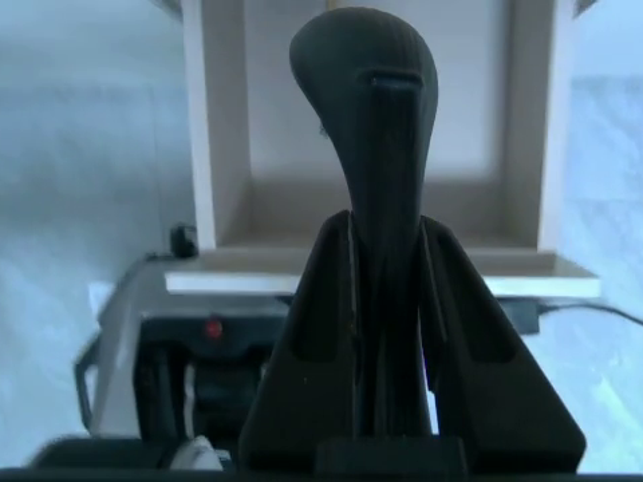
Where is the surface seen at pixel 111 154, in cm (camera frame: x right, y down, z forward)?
(-48.6, -20.1, 104.6)

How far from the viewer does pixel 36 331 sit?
1.168 meters

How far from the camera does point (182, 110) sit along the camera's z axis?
1.002m

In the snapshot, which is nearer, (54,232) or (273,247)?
(273,247)

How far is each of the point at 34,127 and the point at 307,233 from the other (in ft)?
2.760

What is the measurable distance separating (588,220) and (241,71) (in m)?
0.806

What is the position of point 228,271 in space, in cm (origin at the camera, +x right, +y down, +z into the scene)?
(-9.4, 3.1, 45.1)

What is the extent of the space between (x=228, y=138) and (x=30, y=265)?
0.895 meters

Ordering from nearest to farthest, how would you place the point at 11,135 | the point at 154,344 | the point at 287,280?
the point at 287,280
the point at 154,344
the point at 11,135

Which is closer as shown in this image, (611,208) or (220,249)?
(220,249)

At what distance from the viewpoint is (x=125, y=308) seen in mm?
757

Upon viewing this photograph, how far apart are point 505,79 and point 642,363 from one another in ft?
2.880

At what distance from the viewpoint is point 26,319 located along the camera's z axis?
3.814 ft

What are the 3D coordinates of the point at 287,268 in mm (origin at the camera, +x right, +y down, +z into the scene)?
(-34, 28, 449)

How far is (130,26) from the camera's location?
0.446 metres

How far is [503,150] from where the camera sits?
54.3cm

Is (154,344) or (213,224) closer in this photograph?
(213,224)

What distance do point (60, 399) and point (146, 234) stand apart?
1.762ft

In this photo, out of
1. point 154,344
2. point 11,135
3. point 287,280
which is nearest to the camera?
point 287,280

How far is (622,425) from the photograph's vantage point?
104.8cm

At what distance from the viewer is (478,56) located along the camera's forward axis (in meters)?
0.544

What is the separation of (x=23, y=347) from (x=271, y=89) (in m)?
1.054

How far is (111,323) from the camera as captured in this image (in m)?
0.777
